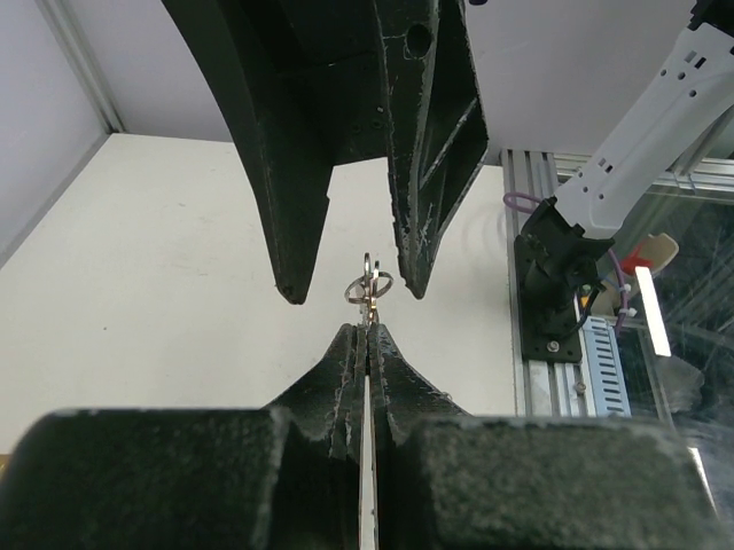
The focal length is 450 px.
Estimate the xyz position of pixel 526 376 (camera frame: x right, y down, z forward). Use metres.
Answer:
(0.187, 0.114, 0.525)

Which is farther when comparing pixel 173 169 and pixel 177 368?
pixel 173 169

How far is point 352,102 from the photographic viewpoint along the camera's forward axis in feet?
0.61

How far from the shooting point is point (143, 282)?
1.991ft

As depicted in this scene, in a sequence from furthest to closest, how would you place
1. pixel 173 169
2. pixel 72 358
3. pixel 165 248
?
pixel 173 169, pixel 165 248, pixel 72 358

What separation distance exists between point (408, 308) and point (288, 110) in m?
0.42

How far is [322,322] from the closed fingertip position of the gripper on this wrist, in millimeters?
424

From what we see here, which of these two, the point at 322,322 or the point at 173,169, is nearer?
the point at 322,322

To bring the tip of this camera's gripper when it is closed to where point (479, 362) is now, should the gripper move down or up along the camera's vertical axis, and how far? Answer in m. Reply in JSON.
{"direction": "down", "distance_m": 0.081}

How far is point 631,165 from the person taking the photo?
1.347 ft

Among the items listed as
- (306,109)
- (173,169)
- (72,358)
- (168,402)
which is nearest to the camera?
(306,109)

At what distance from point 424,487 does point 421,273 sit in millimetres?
126

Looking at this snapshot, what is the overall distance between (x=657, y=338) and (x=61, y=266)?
0.80 m

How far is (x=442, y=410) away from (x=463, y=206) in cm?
64.8

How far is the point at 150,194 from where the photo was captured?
0.71m

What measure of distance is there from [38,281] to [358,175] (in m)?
0.49

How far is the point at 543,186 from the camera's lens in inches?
28.53

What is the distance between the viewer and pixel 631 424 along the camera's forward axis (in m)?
0.03

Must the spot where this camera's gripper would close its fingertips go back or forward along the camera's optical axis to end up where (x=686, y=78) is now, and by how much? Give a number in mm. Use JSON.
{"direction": "forward", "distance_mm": 213}

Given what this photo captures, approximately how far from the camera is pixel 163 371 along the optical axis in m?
0.53

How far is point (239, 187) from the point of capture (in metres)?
0.72

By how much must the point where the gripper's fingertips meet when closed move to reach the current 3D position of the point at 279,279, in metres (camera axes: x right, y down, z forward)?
(-0.033, -0.018, 0.018)

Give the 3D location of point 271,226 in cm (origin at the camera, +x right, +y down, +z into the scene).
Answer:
(-3.5, -1.9, 16.4)

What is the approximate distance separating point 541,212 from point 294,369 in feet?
1.09

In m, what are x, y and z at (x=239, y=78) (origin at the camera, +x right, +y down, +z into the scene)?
(-0.044, -0.070, 0.154)

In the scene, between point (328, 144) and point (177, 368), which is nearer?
point (328, 144)

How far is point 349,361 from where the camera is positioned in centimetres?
10.5
